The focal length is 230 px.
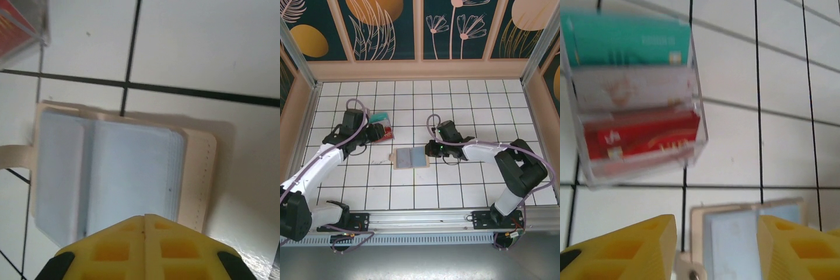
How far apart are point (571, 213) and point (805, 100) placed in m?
0.33

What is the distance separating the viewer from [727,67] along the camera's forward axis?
29.1cm

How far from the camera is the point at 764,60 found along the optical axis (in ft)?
1.04

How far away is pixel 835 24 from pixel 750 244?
0.41m

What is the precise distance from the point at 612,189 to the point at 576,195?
2.9 centimetres

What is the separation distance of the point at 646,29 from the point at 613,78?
1.88 inches

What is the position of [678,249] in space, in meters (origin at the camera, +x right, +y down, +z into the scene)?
(-0.021, 0.107, 0.226)

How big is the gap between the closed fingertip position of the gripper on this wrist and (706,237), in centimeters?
15.3

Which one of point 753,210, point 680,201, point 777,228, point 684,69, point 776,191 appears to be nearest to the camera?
point 777,228

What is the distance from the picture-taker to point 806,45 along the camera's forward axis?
36.3cm

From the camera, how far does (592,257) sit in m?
0.06

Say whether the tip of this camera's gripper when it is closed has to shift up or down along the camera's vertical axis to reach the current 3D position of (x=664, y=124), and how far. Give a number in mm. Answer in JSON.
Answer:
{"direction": "up", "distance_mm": 47}

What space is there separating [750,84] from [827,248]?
0.854 ft

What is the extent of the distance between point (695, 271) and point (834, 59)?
39.5cm

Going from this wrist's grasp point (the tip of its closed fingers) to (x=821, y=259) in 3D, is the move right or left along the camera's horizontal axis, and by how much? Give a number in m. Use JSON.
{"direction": "right", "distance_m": 0.025}

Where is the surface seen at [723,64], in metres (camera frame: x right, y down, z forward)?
(0.029, -0.095, 0.289)

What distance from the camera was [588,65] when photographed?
0.17m

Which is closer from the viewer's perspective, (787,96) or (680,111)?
(680,111)

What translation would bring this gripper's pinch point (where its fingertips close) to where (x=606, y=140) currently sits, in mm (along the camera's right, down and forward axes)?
(-77, -35, 83)

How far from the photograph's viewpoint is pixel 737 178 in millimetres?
267

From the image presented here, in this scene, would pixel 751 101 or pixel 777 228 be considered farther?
pixel 751 101

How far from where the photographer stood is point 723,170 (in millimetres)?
262

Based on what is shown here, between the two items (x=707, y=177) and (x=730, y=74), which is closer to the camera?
(x=707, y=177)

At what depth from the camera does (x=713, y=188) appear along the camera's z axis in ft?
0.83

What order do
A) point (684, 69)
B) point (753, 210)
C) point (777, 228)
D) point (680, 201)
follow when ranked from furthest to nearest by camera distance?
point (753, 210) → point (680, 201) → point (684, 69) → point (777, 228)

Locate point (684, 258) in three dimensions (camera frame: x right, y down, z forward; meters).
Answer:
(-0.014, 0.115, 0.225)

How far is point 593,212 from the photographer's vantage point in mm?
205
